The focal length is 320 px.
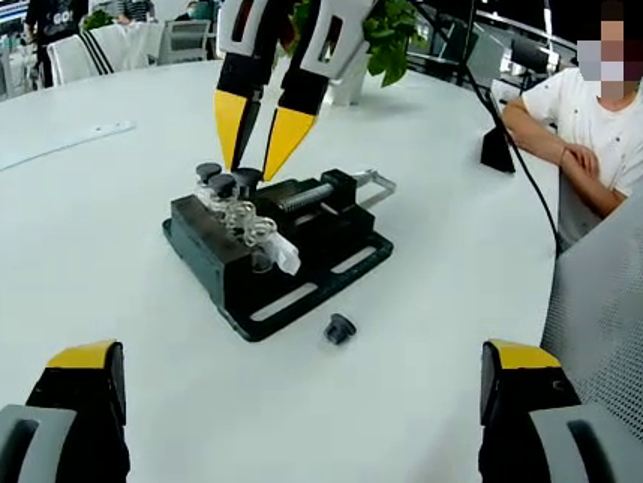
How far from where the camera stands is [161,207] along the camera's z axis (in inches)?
10.79

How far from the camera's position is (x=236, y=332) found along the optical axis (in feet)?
0.62

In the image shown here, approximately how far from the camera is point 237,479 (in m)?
0.12

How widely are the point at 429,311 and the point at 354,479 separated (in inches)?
5.39

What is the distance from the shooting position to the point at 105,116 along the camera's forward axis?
45.2cm

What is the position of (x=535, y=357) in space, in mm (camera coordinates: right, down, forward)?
(71, 40, 83)

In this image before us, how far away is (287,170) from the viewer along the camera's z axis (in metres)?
0.37

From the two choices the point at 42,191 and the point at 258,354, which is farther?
the point at 42,191

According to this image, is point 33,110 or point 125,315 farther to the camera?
point 33,110

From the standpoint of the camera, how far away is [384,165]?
43.1cm

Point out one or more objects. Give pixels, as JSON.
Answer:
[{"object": "seated person", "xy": [600, 117]}]

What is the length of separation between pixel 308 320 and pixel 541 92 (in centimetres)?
91.3

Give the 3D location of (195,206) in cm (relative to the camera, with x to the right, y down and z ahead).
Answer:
(-8.9, -2.4, 21.1)

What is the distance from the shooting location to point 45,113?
1.478 feet

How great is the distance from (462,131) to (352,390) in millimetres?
711

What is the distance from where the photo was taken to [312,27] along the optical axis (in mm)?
139

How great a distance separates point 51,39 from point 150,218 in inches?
94.82

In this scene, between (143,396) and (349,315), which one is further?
(349,315)
